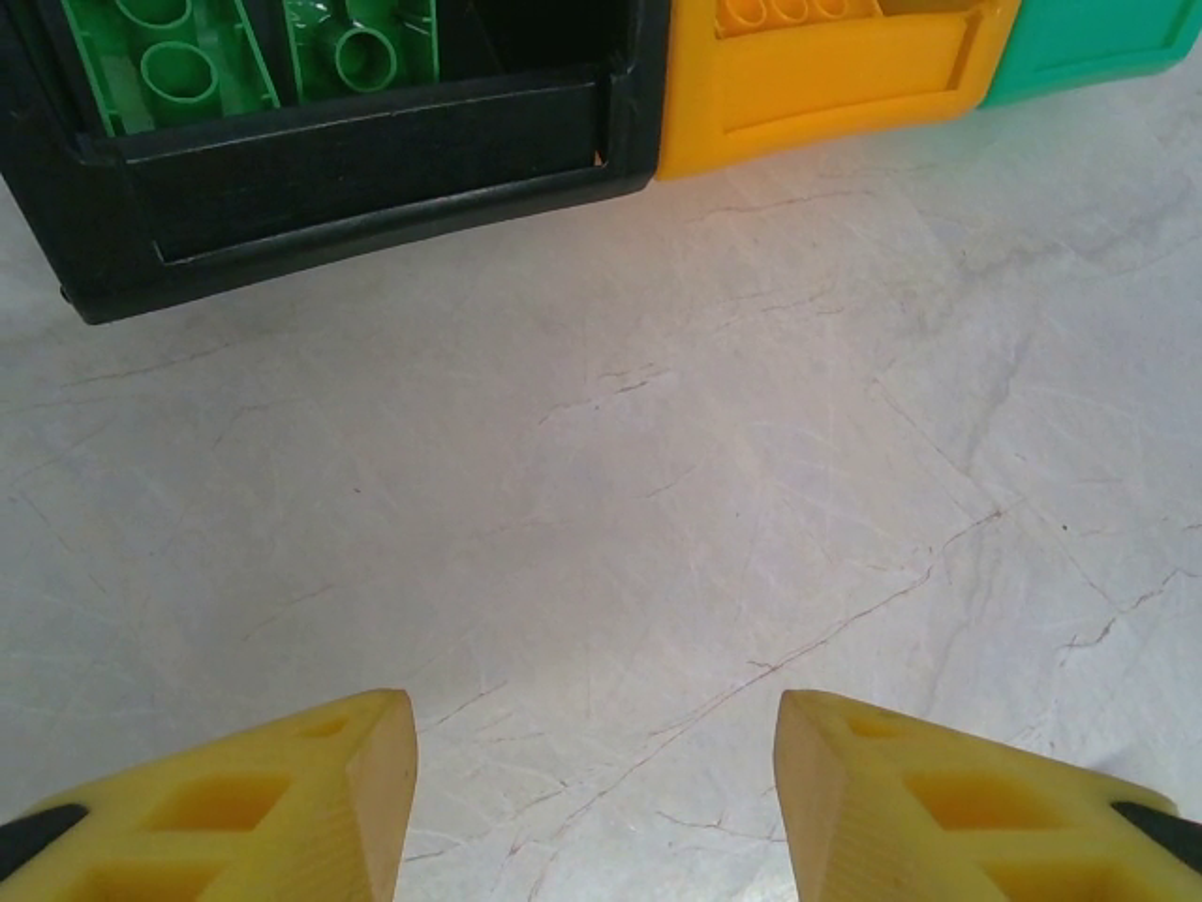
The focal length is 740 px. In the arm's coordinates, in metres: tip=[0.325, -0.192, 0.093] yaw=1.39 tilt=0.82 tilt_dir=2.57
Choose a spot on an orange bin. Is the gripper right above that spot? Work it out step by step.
Orange bin: pixel (770, 76)
Going straight down, the gripper lands at: (464, 709)
Gap right in the picture ≈ 0.056 m
Gap up in the picture ≈ 0.141 m
Picture right, in the arm's axes = (cos(yaw), sin(yaw)) = (cos(1.39), sin(1.39)) = (0.180, 0.984)
Picture up, in the arm's axes = (-sin(yaw), cos(yaw)) = (-0.984, 0.180)
Move = gap right × picture right + gap up × picture up = 0.056 × (0.180, 0.984) + 0.141 × (-0.984, 0.180) = (-0.129, 0.080) m
Target = tip + move = (0.325, -0.192) + (-0.129, 0.080) = (0.196, -0.112) m
Distance to move = √((-0.129)² + 0.080²) = 0.152 m
Lined up (within 0.02 m)? 0.152 ≥ 0.02, so no
